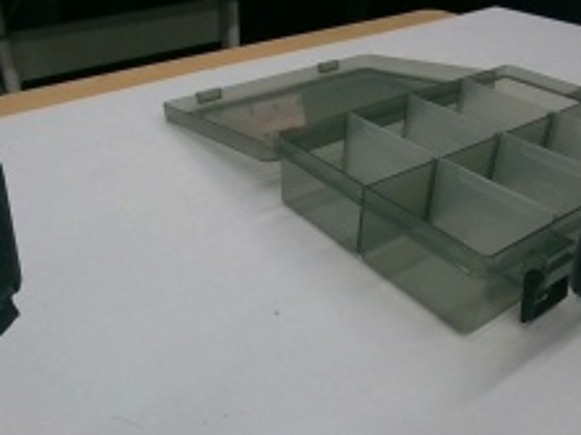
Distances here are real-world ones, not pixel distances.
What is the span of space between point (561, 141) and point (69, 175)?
286 millimetres

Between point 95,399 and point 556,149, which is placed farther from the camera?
point 556,149

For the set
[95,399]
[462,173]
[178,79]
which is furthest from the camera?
[178,79]

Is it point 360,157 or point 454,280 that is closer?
point 454,280

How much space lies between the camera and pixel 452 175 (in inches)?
10.51

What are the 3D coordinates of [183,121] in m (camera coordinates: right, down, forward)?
(-0.072, -0.065, 0.373)

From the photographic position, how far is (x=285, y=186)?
1.013ft

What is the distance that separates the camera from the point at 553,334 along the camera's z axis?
0.237m

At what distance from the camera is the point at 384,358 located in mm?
222

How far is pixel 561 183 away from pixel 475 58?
31.6cm

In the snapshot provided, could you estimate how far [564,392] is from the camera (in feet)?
0.693

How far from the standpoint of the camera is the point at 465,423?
7.81 inches

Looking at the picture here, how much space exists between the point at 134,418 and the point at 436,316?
0.419ft

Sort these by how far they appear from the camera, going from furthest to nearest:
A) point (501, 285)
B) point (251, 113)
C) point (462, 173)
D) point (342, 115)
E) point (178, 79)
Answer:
point (178, 79), point (251, 113), point (342, 115), point (462, 173), point (501, 285)

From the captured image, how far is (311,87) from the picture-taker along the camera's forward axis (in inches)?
17.91

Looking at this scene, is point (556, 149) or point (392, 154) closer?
point (392, 154)

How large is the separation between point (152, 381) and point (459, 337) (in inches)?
4.81

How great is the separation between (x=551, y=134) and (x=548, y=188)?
0.191ft

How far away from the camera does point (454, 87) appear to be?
0.358 m

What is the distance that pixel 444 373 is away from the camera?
0.216 m

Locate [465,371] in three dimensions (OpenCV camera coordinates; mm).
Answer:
(65, 57, 218)

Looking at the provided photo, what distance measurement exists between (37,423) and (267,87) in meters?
0.316

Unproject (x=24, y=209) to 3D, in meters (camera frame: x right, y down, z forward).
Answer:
(-0.146, -0.004, 0.300)
